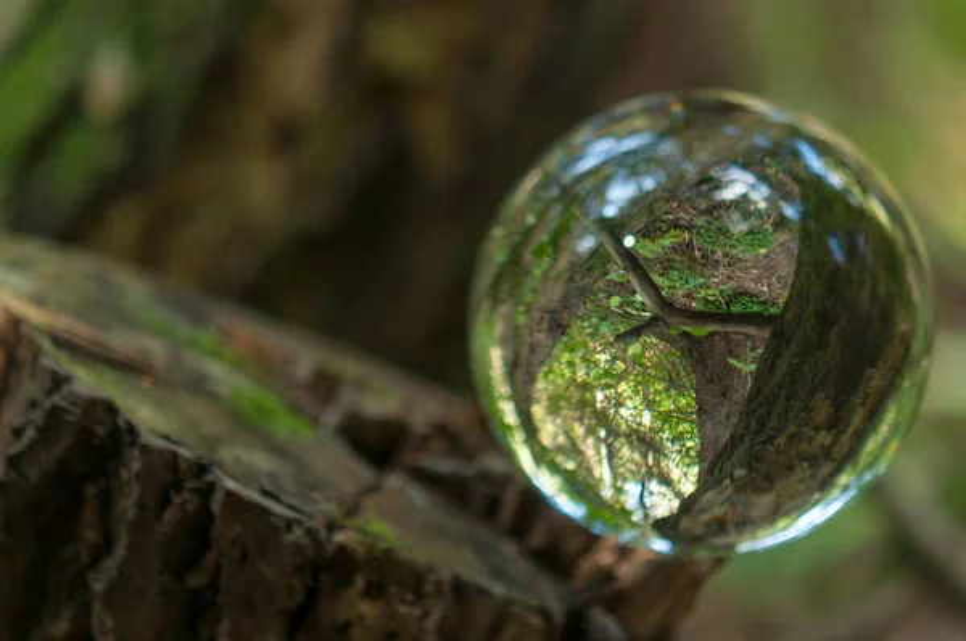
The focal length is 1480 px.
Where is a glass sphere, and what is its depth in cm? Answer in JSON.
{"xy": [702, 324], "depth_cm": 24.6}
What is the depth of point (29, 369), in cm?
26.4
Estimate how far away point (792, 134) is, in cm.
27.2
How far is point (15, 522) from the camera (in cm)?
25.8
